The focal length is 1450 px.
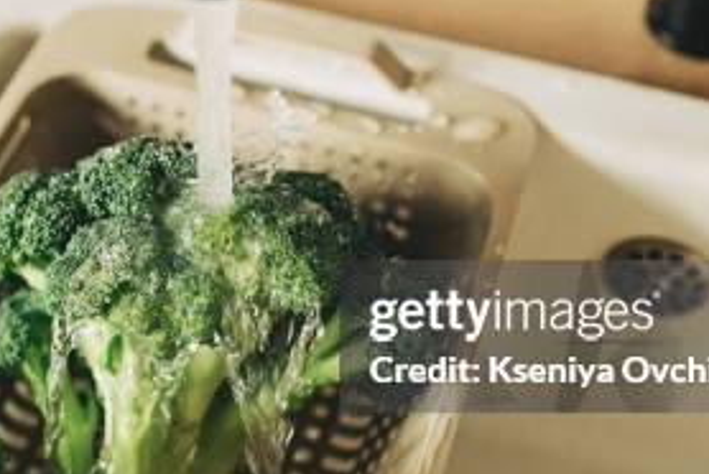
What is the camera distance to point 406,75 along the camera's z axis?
0.82 metres

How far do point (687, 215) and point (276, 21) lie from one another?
0.84ft

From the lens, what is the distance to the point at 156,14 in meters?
0.85

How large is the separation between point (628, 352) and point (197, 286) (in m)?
0.30

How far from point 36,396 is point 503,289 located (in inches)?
10.4

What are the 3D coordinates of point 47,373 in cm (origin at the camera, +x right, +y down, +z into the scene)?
(-15, 7, 72)

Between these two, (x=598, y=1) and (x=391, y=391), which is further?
(x=598, y=1)

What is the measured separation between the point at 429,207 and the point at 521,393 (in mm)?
141

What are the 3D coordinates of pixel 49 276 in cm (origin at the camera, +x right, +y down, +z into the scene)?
(-15, 2, 70)

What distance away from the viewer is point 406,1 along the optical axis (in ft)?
2.97

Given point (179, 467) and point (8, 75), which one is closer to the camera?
point (179, 467)

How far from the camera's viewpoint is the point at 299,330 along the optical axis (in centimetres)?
72

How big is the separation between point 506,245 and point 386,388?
0.09m

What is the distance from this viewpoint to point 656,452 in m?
0.88

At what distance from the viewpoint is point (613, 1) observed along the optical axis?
908 mm

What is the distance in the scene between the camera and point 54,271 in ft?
2.28

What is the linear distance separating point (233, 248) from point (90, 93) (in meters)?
0.19

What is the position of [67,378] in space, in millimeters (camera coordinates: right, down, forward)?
(-144, 71, 723)

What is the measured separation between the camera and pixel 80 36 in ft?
2.73

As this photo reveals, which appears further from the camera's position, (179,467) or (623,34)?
(623,34)

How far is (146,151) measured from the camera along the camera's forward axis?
2.40 feet
